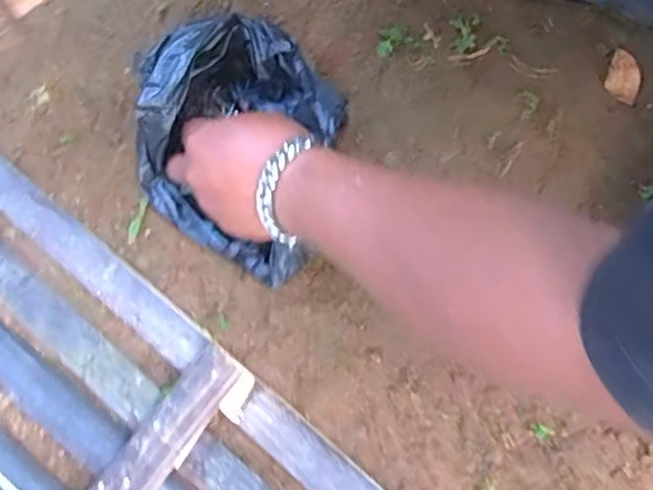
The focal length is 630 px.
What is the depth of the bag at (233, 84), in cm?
47.5
